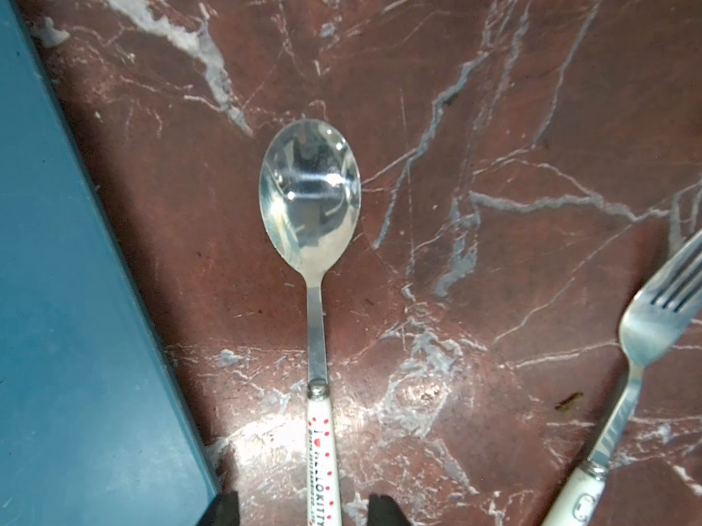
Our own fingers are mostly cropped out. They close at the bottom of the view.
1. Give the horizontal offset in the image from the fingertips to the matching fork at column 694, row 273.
0.144m right
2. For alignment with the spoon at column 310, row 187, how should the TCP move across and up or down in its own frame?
0.002m right, 0.068m up
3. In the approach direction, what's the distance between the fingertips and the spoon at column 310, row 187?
0.060m
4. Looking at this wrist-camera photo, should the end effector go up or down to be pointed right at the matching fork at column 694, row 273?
Up
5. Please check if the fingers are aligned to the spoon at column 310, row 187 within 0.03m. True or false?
False
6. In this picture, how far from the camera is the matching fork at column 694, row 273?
0.133m
